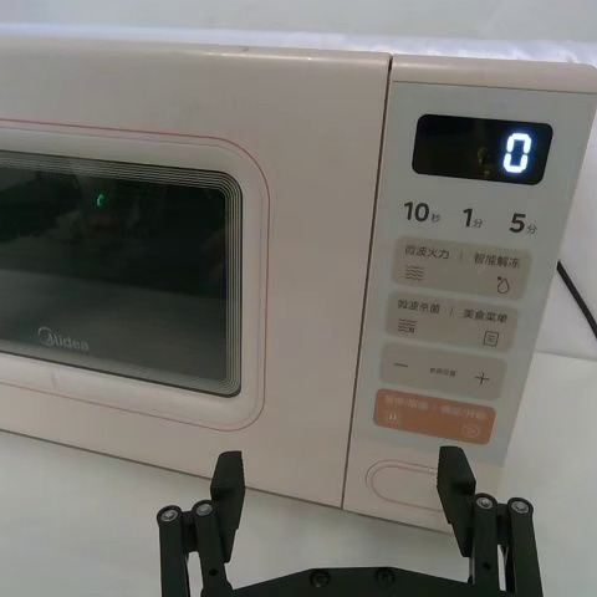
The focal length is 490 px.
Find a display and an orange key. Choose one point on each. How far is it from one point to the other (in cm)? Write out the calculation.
Display: at (483, 151), depth ~ 19.9 cm
Orange key: at (438, 414), depth ~ 24.7 cm
Gap across the image ~ 11.9 cm
Depth gap = 24.7 - 19.9 = 4.8 cm
Distance = sqrt(gap across the image**2 + depth gap**2) = sqrt(11.9**2 + 4.8**2) = 12.8 cm
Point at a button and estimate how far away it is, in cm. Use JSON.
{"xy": [408, 478], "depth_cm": 26.5}
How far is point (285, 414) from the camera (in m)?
0.270
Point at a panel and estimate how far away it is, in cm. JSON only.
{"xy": [462, 286], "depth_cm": 22.1}
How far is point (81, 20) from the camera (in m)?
0.671
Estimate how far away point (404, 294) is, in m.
0.229
